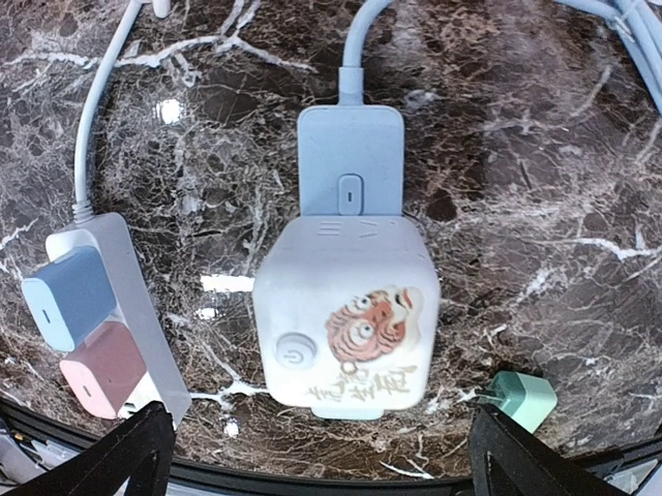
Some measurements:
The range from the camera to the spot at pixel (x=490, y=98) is 14.9 cm.
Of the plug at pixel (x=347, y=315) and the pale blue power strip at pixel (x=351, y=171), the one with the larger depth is the pale blue power strip.
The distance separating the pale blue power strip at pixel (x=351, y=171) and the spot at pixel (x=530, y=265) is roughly 11.9 cm.
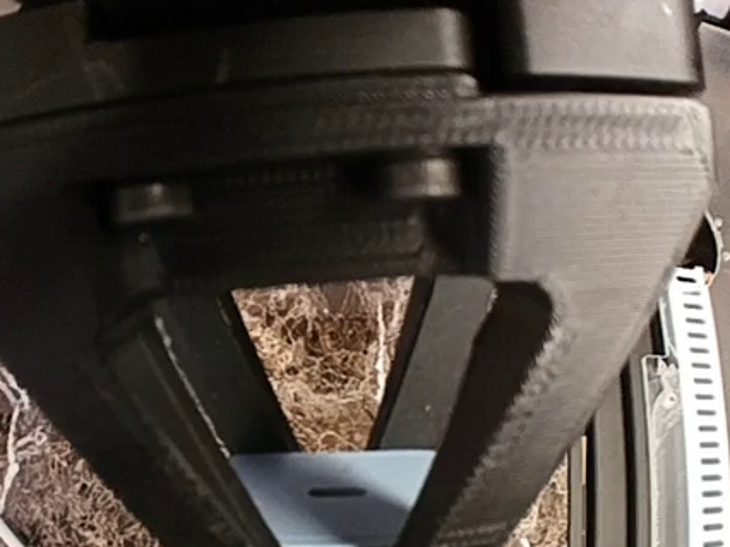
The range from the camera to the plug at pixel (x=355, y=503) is 7.7 cm.
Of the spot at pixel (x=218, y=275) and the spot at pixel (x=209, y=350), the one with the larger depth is the spot at pixel (x=209, y=350).
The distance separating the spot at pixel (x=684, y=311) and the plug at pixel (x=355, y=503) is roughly 37.9 cm.
